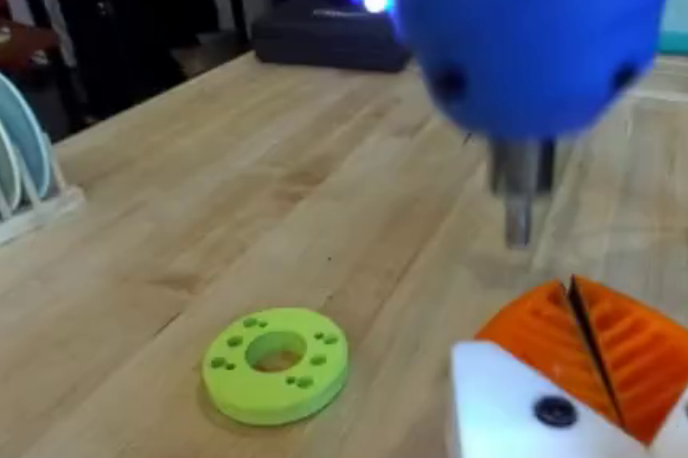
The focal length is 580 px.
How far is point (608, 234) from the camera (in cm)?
52.0
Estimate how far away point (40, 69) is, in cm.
276.2
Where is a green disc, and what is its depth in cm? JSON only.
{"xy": [277, 361], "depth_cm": 37.8}
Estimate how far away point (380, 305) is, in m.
0.434
